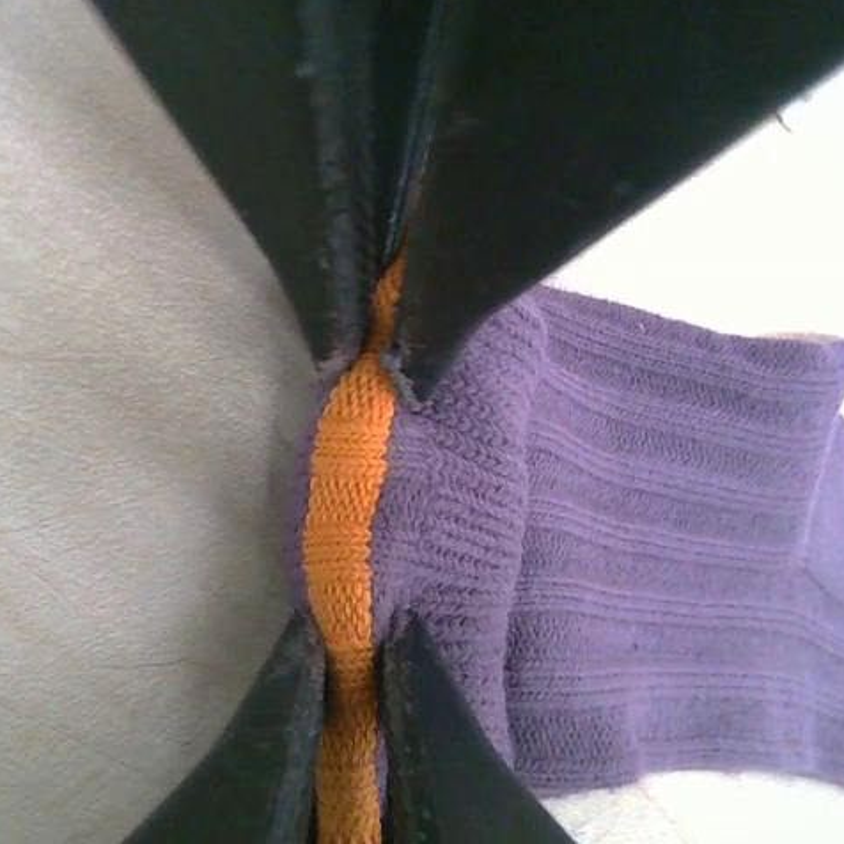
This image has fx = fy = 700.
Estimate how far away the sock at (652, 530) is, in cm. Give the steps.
Real size ≈ 8.5 cm
Endpoints: (641, 775), (663, 318)
Size in pixels = sqrt((663 - 641)^2 + (775 - 318)^2) = 458 px
Distance = focal length * real size / size in pixels = 700 * 8.5 / 458 = 13.0 cm
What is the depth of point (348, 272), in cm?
7.0
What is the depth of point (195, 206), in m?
0.109
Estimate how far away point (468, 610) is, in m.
0.096
